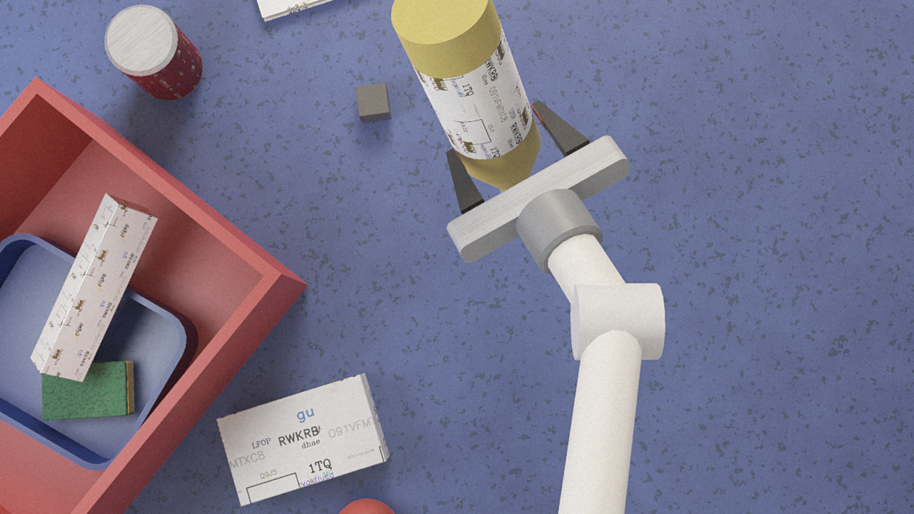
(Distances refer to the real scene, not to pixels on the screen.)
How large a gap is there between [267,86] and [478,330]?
36.1cm

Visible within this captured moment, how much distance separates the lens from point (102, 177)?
109.9 centimetres

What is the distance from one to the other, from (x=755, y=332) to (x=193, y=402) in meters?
0.60

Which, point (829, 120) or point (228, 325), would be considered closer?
point (228, 325)

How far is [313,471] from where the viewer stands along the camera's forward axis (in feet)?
3.33

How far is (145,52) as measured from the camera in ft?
3.29

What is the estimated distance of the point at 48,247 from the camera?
3.417ft

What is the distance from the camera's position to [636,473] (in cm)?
107.5

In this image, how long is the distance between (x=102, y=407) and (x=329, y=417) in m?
0.24

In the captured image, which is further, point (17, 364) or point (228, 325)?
point (17, 364)

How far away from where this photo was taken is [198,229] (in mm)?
1094

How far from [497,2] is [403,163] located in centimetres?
21.2

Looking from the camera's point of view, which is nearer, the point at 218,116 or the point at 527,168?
the point at 527,168

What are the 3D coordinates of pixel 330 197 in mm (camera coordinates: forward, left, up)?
(1100, 140, 66)

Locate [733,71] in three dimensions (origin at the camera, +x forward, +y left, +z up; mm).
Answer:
(1114, -310, 208)

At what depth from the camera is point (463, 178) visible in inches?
32.95

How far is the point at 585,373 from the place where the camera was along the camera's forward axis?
70.6cm
